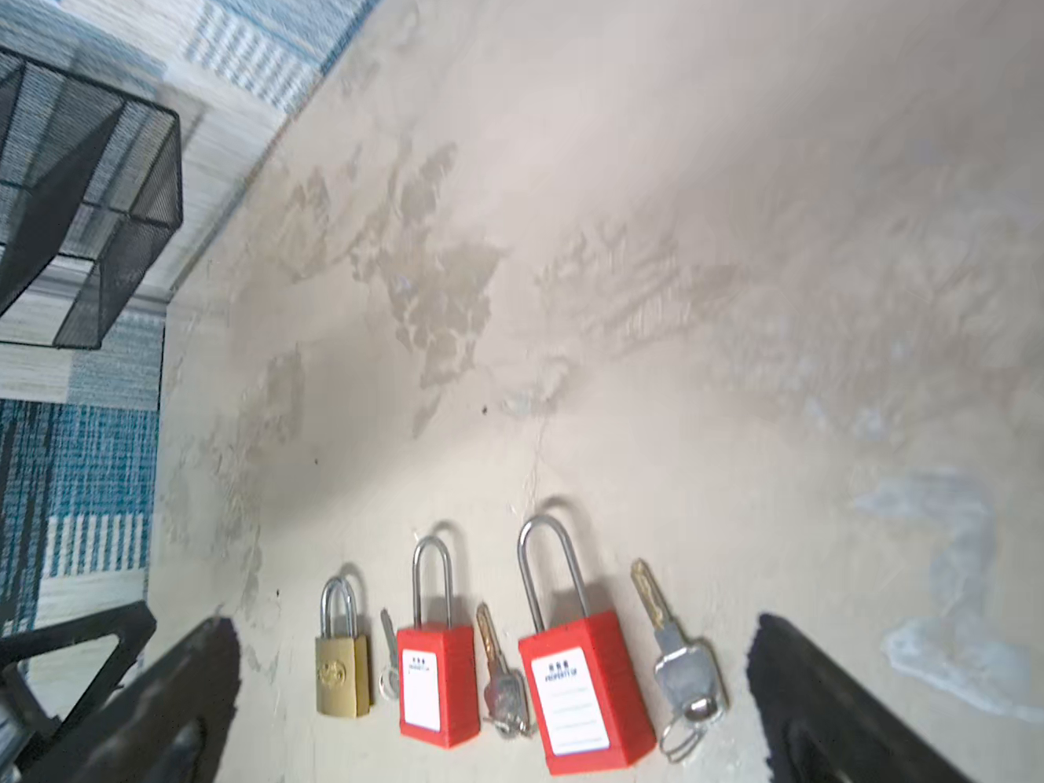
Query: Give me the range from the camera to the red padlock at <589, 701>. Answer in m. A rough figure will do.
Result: Approx. 0.19 m
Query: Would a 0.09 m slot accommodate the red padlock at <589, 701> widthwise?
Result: Yep
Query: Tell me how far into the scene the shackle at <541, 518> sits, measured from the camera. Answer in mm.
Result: Approx. 243 mm
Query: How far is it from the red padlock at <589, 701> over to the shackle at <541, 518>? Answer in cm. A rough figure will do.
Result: Approx. 7 cm
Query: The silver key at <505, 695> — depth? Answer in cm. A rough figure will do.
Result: Approx. 24 cm
